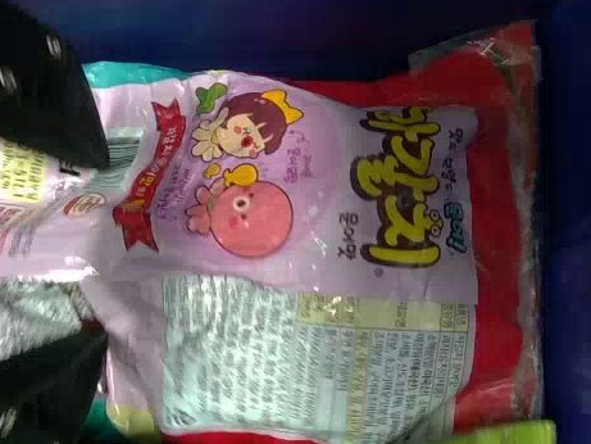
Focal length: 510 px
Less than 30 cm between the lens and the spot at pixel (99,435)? Yes.
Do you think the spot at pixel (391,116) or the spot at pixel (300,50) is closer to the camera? The spot at pixel (391,116).
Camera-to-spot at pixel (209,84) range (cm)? 19.1 cm.
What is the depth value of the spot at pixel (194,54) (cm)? 21.1 cm.
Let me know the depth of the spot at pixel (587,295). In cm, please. 16.2 cm.
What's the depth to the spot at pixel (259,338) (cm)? 15.8 cm.
